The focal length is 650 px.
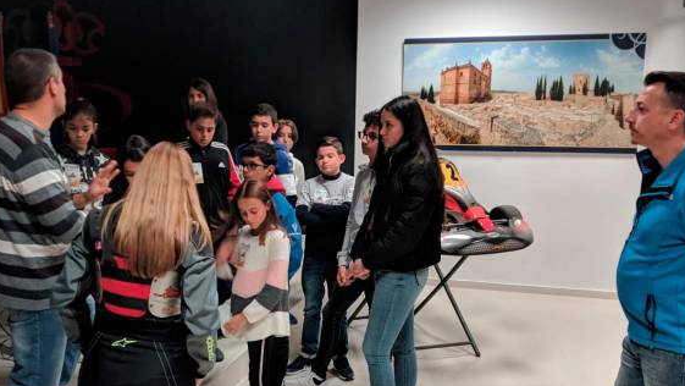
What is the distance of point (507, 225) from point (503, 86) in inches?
67.5

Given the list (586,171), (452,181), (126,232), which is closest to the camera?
(126,232)

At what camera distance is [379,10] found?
5.45 metres

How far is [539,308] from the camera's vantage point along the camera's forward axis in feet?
16.4

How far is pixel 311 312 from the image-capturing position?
11.5 ft

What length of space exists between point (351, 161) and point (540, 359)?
8.15ft

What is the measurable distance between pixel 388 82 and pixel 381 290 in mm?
3239

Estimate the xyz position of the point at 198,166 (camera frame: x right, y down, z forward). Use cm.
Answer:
(-70, -13, 313)

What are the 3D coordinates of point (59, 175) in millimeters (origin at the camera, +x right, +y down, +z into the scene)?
(-895, -56, 2014)

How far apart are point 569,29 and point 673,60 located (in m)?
0.77

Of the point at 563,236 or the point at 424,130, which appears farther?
the point at 563,236

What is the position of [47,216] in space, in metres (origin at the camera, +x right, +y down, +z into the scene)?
(-0.91, 0.07, 1.95)

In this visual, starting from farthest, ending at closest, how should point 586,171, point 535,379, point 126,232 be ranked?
1. point 586,171
2. point 535,379
3. point 126,232

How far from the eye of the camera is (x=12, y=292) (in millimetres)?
1978

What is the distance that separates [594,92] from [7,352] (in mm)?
4433

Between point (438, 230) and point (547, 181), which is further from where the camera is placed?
point (547, 181)

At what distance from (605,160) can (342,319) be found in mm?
2864

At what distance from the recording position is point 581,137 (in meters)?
5.21

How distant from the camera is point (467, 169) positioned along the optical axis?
17.9 feet

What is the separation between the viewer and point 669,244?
1746 mm

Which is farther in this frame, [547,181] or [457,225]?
[547,181]

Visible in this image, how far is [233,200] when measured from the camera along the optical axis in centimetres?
253

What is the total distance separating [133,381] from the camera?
5.36ft
